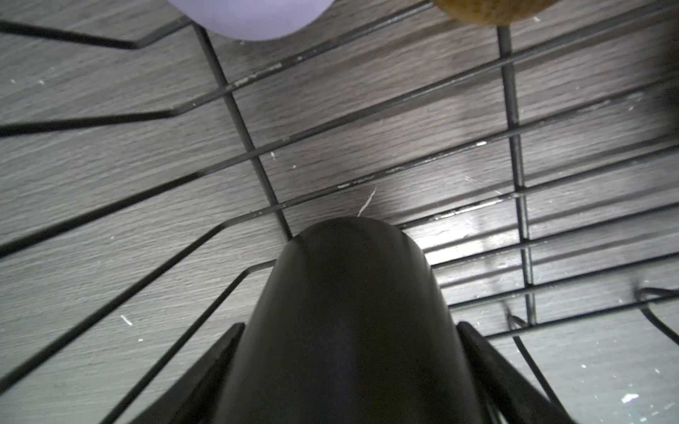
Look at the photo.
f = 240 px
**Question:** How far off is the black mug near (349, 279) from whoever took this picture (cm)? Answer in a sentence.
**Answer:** The black mug near (349, 279) lies at roughly 7.6 centimetres from the camera.

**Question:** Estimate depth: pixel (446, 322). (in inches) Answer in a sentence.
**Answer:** Pixel (446, 322) is at a depth of 3.0 inches.

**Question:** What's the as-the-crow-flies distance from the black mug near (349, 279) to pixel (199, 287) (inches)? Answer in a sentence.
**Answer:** From the black mug near (349, 279) to pixel (199, 287) it is 5.2 inches.

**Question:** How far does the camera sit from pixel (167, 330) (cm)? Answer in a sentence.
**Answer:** Pixel (167, 330) sits 17.1 centimetres from the camera.

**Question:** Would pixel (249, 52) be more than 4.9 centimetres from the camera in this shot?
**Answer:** yes

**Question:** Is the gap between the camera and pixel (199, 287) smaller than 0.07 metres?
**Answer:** no

